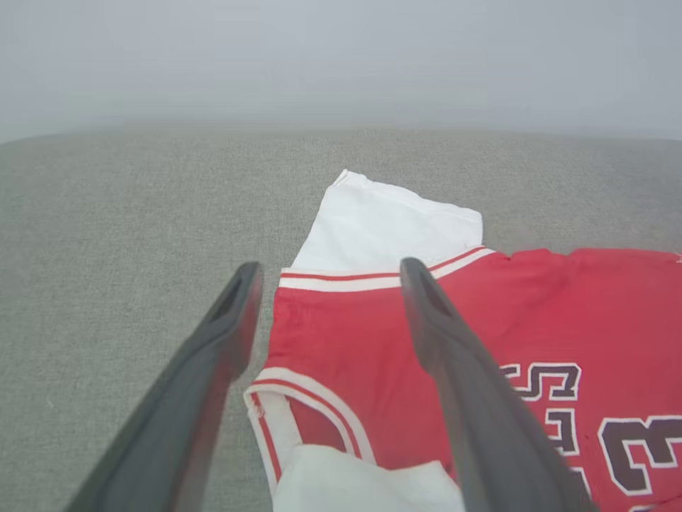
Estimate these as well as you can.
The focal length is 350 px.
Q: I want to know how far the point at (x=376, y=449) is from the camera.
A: 20.7 cm, roughly.
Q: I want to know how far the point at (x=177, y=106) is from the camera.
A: 51.1 cm, roughly.
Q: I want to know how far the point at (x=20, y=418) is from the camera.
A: 20.6 cm, roughly.
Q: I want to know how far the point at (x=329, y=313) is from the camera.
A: 25.1 cm, roughly.
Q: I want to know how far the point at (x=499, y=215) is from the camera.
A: 31.9 cm, roughly.
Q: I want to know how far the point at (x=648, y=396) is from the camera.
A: 23.1 cm, roughly.
